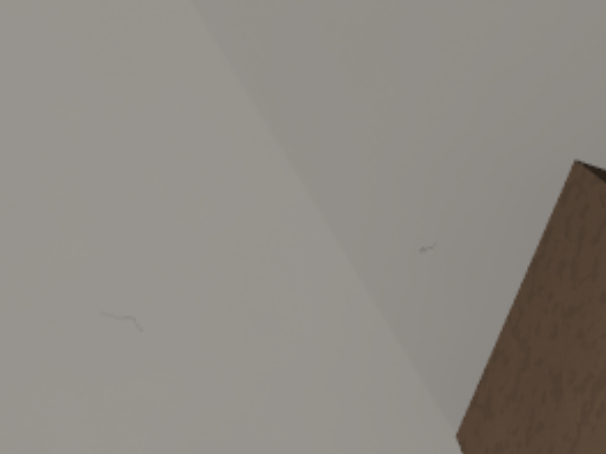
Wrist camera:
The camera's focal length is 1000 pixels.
If you measured straight from the surface at (489,432) to the surface at (155,323) with a ruler, what would you get? Measure in inches. Digits only.
=> 2.8
What depth would a depth sensor at the camera report for the surface at (155,323)? Measure in inches. Digits only.
=> 8.0
What is the depth value of the surface at (489,432)? Measure in inches. Digits only.
=> 7.8
How far off is the surface at (245,349) from whoever took this picture? Measure in inches. Digits only.
=> 8.2
Say the depth of the surface at (201,367). Measure in inches. Digits only.
=> 8.2
The surface at (217,47): more than 20 in from the lens or not? True or false?
=> False.
